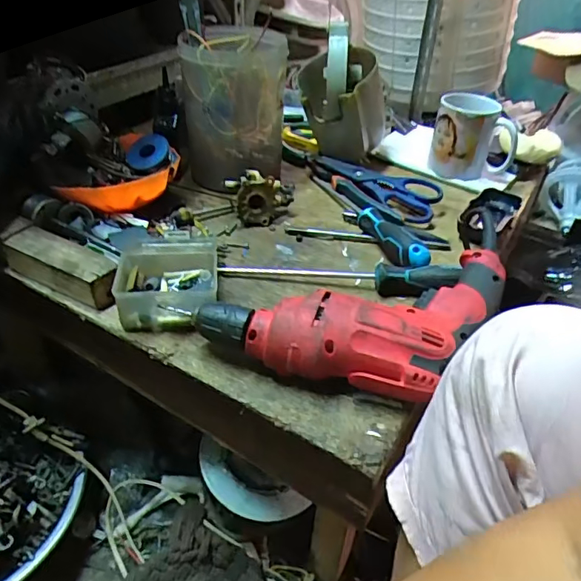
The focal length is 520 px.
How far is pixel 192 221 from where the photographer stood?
61.4 centimetres

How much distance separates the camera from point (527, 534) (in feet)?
0.818

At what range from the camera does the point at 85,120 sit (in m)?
0.554

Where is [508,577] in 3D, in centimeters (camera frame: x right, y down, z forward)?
(10.4, 13.7, 24.7)

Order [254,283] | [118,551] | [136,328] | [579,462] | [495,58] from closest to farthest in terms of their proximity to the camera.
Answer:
1. [579,462]
2. [136,328]
3. [254,283]
4. [118,551]
5. [495,58]

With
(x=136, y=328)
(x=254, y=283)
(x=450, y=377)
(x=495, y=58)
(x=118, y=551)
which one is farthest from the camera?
(x=495, y=58)

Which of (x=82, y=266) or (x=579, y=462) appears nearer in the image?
(x=579, y=462)

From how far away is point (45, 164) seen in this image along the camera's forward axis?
0.590 meters

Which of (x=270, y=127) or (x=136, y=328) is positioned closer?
(x=136, y=328)

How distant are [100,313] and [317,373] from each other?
0.222 meters

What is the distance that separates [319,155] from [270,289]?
0.277 m

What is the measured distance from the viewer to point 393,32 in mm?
899

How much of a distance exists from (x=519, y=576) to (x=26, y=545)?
0.532 m

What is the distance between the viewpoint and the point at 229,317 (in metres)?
0.433

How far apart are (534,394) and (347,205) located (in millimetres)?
430

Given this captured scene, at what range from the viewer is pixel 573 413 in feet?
0.915

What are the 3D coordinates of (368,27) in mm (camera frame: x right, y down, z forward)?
(139, -468, 918)

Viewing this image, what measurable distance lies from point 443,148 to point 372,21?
34.3cm

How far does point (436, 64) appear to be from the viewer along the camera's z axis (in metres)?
0.881

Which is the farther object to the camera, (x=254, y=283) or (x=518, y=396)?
(x=254, y=283)

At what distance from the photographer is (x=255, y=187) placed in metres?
0.612

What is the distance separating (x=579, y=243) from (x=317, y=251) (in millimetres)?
511

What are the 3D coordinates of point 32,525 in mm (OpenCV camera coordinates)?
(-288, 263, 578)
